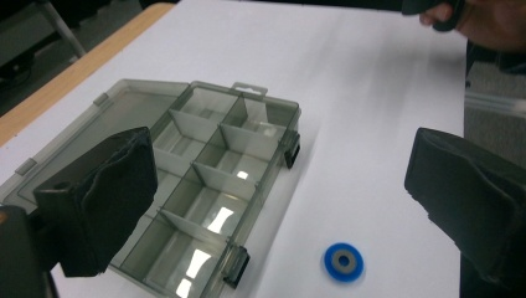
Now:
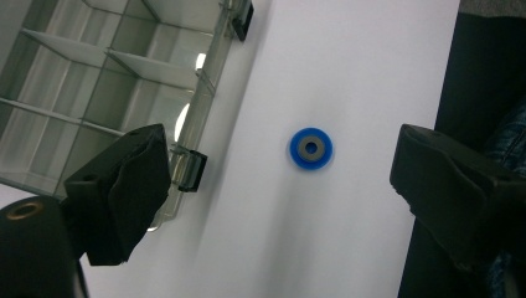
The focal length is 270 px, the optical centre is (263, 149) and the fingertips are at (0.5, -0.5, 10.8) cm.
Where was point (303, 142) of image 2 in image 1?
[336, 254]
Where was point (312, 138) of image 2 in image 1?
[344, 252]
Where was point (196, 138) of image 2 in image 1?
[244, 237]
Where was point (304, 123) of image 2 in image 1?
[337, 238]
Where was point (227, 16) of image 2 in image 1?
[281, 150]
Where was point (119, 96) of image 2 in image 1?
[188, 197]
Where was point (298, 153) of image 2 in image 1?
[331, 264]
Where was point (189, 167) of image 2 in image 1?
[236, 261]
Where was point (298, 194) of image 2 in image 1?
out of view
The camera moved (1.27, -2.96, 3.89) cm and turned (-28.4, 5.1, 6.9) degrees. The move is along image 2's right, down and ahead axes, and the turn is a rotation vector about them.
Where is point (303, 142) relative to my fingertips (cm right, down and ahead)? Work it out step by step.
Match in image 1: (336, 254)
Lens distortion: small
With the camera's turn undone = (336, 254) rotated by (28.4, -5.1, -6.9) degrees = (310, 107)
Parallax in y = 107 − 142 = -35 px
Pixels from centre = 107 − 149 = -42 px
Depth = (focal length × move down − pixels from centre × move ahead) ÷ parallax = (270 × (-2.96) − (-42) × 3.89) ÷ (-35) = (-799.2 − (-163.38)) ÷ (-35) = -635.82 ÷ (-35) = 18.2 cm
Right of the camera = (x − centre x) × depth ÷ focal length = (303 − 263) × 18.2 ÷ 270 = 2.7 cm
Down from the camera = (y − centre y) × depth ÷ focal length = (142 − 149) × 18.2 ÷ 270 = -0.5 cm
From the fingertips = (right, down, depth) − fingertips = (2.7, -0.5, 18.2) − (0.5, -0.5, 10.8) = (2.2, 0.0, 7.4) cm
If I closed now, would that point be between the fingertips? no
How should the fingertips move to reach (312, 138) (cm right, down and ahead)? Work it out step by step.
Match in image 1: (344, 252)
Lens distortion: small
With the camera's turn undone = (344, 252) rotated by (28.4, -5.1, -6.9) degrees = (318, 105)
Parallax in y = 105 − 138 = -33 px
Pixels from centre = 105 − 149 = -44 px
Depth = (focal length × move down − pixels from centre × move ahead) ÷ parallax = (270 × (-2.96) − (-44) × 3.89) ÷ (-33) = (-799.2 − (-171.16)) ÷ (-33) = -628.04 ÷ (-33) = 19.0 cm
Right of the camera = (x − centre x) × depth ÷ focal length = (312 − 263) × 19.0 ÷ 270 = 3.4 cm
Down from the camera = (y − centre y) × depth ÷ focal length = (138 − 149) × 19.0 ÷ 270 = -0.8 cm
From the fingertips = (right, down, depth) − fingertips = (3.4, -0.8, 19.0) − (0.5, -0.5, 10.8) = (2.9, -0.3, 8.2) cm
If I closed now, would that point be between the fingertips? no
